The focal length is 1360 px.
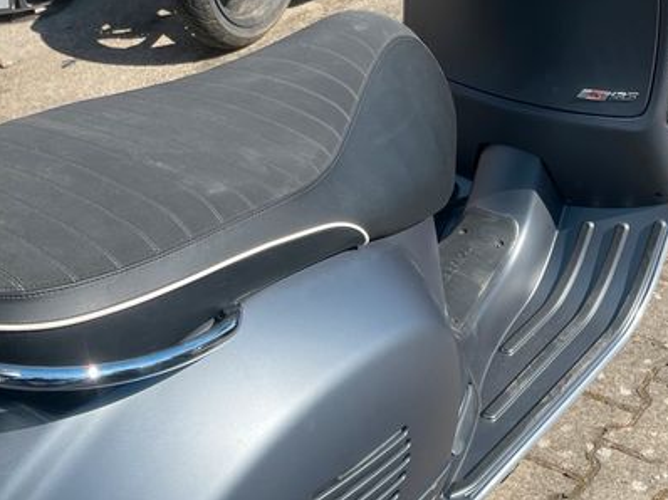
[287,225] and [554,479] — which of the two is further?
[554,479]

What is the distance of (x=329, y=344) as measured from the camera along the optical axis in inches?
67.8

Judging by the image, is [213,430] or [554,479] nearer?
[213,430]

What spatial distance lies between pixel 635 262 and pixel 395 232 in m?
1.01

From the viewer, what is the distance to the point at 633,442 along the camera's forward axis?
2.84 metres

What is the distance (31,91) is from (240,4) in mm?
738

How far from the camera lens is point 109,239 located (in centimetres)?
155

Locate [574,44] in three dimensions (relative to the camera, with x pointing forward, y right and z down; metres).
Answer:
(2.81, 0.50, -0.42)

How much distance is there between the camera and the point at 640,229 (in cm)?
287

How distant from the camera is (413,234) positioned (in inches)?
83.3

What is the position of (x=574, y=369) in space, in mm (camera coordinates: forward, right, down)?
(2605, 466, 232)

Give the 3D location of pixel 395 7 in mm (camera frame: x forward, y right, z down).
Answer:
(4723, 213, -829)

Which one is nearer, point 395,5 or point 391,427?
point 391,427

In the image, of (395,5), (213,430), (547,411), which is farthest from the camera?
(395,5)

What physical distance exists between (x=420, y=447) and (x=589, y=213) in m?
1.15

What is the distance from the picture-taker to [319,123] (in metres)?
1.90

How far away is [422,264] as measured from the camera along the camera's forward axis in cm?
214

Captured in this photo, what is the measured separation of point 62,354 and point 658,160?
5.55 ft

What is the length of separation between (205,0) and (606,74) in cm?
178

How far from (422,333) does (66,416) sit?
1.83 feet

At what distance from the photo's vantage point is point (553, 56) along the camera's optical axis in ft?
9.32

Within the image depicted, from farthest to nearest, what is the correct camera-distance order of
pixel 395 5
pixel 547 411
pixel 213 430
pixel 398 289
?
pixel 395 5 > pixel 547 411 > pixel 398 289 > pixel 213 430

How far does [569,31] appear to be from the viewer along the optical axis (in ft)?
9.19
